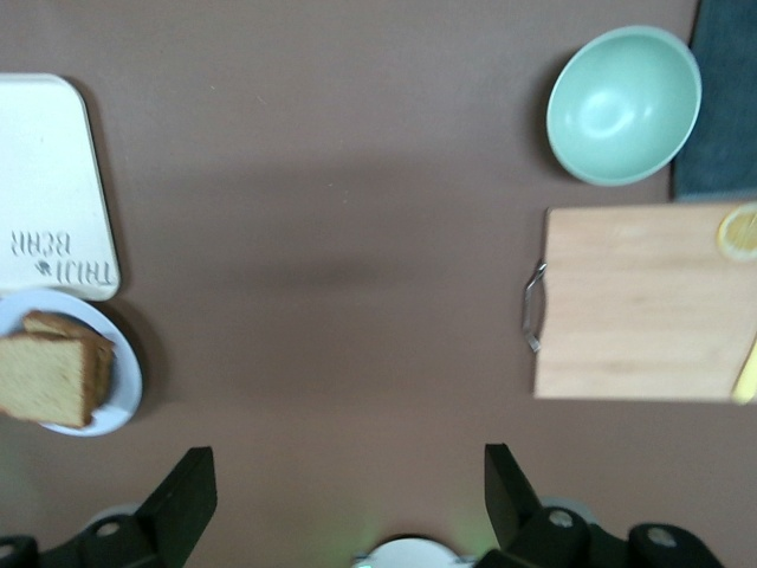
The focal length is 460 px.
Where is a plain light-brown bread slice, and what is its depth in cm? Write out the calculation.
Pixel: (45, 369)
Opposite edges: (46, 421), (48, 337)
Apparent size = √((48 - 46)² + (421 - 337)²) = 84 px
True size ≈ 10.6 cm
Depth = focal length × true size / apparent size = 460 × 10.6 / 84 = 58.0 cm
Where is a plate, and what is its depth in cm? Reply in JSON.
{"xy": [116, 411], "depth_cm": 61.9}
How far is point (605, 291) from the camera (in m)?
0.52
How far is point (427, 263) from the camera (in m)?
0.54
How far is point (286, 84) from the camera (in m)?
0.49
